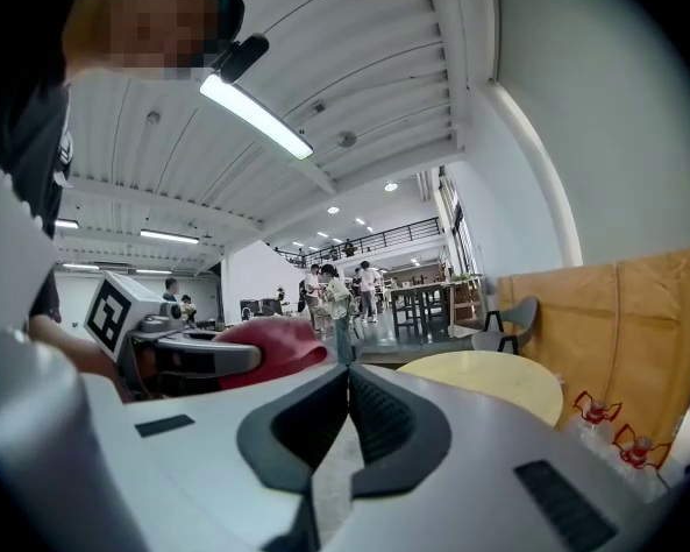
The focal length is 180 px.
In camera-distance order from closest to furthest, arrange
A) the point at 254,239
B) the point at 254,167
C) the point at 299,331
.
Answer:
the point at 299,331
the point at 254,167
the point at 254,239

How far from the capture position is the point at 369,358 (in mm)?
2392

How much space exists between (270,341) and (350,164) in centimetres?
287.9

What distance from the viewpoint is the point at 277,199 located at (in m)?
3.02

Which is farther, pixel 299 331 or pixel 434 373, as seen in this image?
pixel 434 373

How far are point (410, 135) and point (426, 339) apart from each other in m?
2.93

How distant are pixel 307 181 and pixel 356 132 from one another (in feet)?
3.79

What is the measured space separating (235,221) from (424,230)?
5.39 metres

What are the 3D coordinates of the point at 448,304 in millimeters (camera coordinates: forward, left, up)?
(2463, -1615, -446)

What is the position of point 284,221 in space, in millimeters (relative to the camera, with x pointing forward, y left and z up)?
(3377, 1236, 1106)

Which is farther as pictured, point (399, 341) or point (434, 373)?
point (399, 341)

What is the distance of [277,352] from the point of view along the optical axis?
176 mm

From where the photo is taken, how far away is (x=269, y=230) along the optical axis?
3614 mm

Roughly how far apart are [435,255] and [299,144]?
203.07 inches

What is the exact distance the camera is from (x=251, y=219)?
11.651 feet

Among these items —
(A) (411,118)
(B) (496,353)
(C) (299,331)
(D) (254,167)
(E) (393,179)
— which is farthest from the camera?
(E) (393,179)

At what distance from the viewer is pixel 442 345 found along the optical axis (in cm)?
205.0

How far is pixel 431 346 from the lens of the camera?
7.009 feet

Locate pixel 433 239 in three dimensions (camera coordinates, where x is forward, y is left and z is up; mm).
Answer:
(5187, -2842, 1183)

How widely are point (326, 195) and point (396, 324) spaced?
2532mm

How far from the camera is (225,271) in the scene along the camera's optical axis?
4418mm

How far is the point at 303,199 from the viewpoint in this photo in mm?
3111

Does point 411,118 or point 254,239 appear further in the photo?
point 254,239
